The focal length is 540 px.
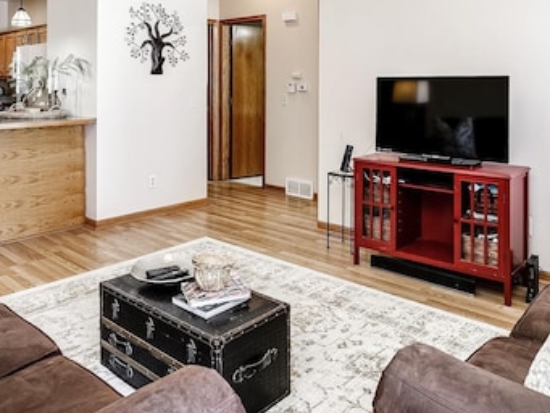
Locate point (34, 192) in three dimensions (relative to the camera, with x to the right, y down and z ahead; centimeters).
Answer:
(-202, -13, 461)

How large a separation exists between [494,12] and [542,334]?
8.24 ft

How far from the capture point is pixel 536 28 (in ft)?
11.1

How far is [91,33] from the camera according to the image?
15.3 feet

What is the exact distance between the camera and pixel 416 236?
12.8 feet

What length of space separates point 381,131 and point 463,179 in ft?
2.64

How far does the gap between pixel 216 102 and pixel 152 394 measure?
6.00m

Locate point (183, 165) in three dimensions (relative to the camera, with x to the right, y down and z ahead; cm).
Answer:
(-93, -43, 554)

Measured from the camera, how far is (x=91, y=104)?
4794 millimetres

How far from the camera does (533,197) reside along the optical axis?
356 centimetres

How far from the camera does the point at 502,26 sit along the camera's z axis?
351cm

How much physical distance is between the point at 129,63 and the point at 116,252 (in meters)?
1.78

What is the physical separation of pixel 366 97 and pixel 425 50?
62 cm

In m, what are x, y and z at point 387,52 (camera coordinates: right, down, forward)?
(0.88, -1.20, 4.13)

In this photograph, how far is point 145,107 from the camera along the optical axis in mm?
5099

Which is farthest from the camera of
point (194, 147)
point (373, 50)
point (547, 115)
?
point (194, 147)

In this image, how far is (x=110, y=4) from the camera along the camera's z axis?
464 cm

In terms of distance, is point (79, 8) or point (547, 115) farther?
point (79, 8)

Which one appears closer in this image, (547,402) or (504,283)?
(547,402)

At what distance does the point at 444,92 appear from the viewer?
3.49 metres

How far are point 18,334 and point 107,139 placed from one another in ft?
11.0

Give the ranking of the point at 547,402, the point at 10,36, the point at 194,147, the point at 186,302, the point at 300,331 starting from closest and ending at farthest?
the point at 547,402
the point at 186,302
the point at 300,331
the point at 194,147
the point at 10,36

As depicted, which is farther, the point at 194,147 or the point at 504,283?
the point at 194,147
